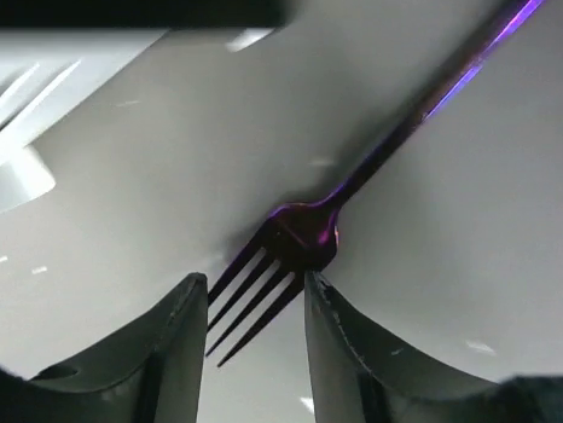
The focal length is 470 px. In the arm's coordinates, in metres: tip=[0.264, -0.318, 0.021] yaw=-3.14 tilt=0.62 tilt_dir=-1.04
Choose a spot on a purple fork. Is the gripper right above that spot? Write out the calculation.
Purple fork: pixel (296, 239)
Going straight down, the gripper lands at: (263, 273)
Offset right in the image ≈ 0.012 m
Offset up in the image ≈ 0.014 m
Image right, in the arm's axes = (cos(yaw), sin(yaw)) = (cos(-3.14), sin(-3.14)) = (-1.000, -0.002)
Image up, in the arm's axes = (-sin(yaw), cos(yaw)) = (0.002, -1.000)
Move = offset right × image right + offset up × image up = 0.012 × (-1.000, -0.002) + 0.014 × (0.002, -1.000) = (-0.012, -0.014) m
Target = tip + move = (0.264, -0.318) + (-0.012, -0.014) = (0.252, -0.332) m
Distance to move = √((-0.012)² + (-0.014)²) = 0.018 m
Lined up (within 0.02 m)? 0.018 < 0.02, so yes
